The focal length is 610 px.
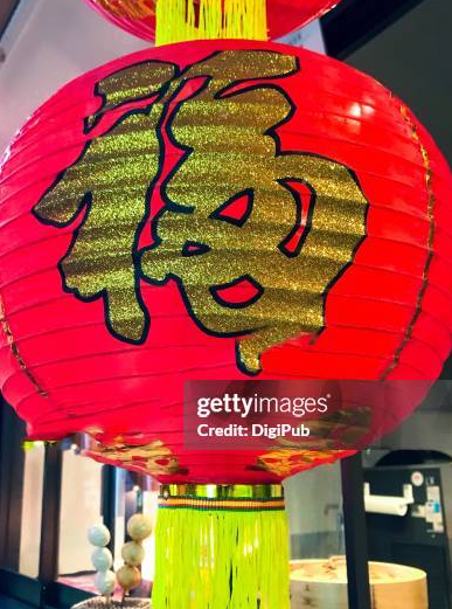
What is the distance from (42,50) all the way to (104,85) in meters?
1.43

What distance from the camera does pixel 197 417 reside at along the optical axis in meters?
0.36

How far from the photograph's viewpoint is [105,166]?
1.21ft

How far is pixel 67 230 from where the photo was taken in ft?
1.20

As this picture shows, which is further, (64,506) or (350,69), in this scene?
(64,506)

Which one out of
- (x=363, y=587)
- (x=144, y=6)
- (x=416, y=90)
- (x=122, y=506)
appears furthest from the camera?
(x=122, y=506)

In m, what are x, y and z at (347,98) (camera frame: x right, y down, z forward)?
(0.08, -0.14, 0.41)

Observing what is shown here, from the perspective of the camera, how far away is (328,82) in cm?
41

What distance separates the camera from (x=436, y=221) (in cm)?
41

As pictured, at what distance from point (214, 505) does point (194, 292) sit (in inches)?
6.3

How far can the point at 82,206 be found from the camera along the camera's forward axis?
36cm

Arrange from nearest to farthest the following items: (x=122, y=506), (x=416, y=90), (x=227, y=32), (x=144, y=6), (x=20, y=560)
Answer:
(x=227, y=32)
(x=144, y=6)
(x=416, y=90)
(x=122, y=506)
(x=20, y=560)

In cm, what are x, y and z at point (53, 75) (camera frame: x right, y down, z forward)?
(-50, -66, 174)

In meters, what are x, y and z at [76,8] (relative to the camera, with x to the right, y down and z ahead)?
(-0.37, -0.72, 1.48)

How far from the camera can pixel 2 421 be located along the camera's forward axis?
3728 mm

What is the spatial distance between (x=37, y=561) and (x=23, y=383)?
10.5ft

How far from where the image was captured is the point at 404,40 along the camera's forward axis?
4.39 ft

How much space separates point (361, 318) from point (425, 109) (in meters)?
1.15

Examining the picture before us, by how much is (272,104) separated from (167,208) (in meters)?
0.10

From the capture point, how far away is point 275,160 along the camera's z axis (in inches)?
14.0

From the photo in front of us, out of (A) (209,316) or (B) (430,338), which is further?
(B) (430,338)

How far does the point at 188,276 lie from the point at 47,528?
123 inches

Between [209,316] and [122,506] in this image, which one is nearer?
[209,316]
